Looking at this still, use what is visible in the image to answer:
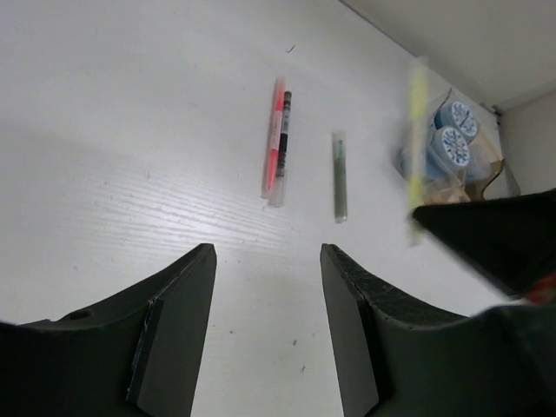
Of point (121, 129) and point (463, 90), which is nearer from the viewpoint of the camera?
point (121, 129)

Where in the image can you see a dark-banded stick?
[283, 143]

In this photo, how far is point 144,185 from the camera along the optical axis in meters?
0.283

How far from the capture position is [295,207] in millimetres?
373

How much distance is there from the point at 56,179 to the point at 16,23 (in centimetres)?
12.3

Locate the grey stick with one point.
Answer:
(340, 174)

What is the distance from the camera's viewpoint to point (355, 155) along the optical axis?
1.481 feet

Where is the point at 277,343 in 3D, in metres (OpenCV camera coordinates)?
(-0.003, 0.124, 0.322)

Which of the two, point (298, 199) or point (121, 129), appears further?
point (298, 199)

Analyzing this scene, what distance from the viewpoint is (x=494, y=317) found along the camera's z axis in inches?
1.33

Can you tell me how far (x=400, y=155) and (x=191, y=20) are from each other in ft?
1.092

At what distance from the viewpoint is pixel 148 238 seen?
0.903 ft

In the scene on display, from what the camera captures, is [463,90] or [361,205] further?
[463,90]

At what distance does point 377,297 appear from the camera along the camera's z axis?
8.5 cm

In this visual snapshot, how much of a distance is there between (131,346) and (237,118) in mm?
312

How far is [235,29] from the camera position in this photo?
0.379 metres

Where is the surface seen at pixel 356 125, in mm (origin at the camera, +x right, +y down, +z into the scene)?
(105, -121, 468)

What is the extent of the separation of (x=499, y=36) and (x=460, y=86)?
0.461ft

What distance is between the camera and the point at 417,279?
468 millimetres
